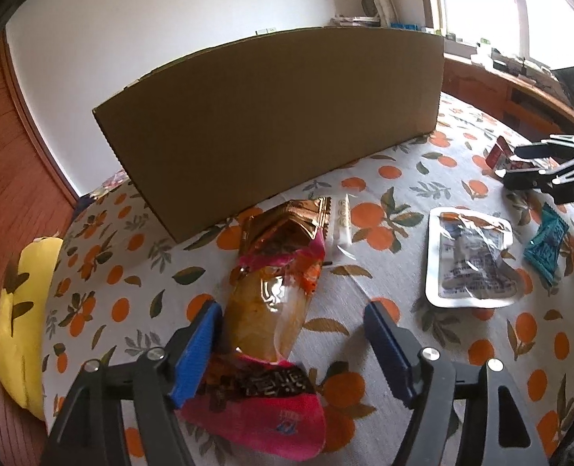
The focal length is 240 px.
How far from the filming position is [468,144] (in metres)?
0.210

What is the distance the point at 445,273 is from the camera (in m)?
0.119

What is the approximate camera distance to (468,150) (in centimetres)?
20.1

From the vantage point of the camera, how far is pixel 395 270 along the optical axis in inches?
5.16

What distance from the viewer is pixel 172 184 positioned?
14.4 cm

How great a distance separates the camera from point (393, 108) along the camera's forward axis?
184mm

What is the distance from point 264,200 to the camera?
193 mm

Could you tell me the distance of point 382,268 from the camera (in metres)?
0.134

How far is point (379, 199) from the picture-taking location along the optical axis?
17.2 centimetres

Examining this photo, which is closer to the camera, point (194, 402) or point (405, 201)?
point (194, 402)

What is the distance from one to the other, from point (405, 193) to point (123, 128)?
0.651ft

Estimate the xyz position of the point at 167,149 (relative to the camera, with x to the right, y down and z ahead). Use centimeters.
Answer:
(-7.2, -5.0, 12.7)

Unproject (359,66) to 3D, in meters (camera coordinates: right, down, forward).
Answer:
(0.052, -0.123, 0.141)

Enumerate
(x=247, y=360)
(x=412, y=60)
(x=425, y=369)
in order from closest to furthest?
(x=425, y=369)
(x=247, y=360)
(x=412, y=60)

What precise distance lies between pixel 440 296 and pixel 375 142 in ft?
0.498

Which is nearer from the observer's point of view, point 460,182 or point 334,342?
point 334,342

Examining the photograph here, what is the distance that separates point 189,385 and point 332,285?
9.3cm

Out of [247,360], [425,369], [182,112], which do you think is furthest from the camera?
[182,112]

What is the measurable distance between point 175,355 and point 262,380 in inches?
1.65

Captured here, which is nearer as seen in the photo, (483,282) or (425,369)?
(425,369)

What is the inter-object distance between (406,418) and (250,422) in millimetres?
72

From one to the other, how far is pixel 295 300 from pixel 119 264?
16.8cm

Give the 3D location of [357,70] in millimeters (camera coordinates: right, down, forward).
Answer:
(51, -120, 143)
